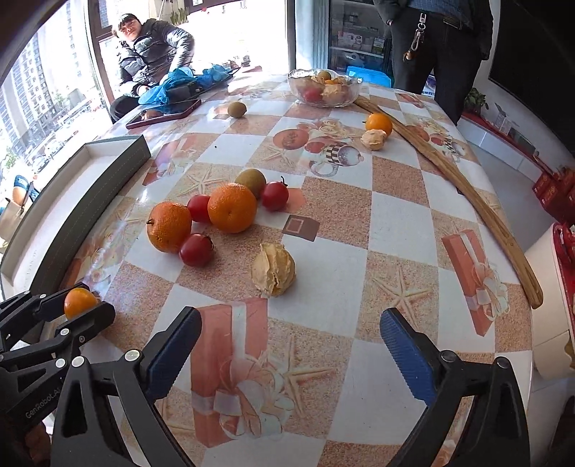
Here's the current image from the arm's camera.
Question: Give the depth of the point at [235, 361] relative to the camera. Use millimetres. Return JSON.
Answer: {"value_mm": 116}

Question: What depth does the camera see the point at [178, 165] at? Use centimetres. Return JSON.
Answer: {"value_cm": 22.0}

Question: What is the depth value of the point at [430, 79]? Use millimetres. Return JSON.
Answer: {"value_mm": 956}

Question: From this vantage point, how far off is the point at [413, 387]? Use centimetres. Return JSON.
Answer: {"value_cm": 6.3}

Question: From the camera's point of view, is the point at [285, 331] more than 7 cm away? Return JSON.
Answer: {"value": true}

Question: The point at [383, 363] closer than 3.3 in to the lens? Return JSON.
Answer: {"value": false}

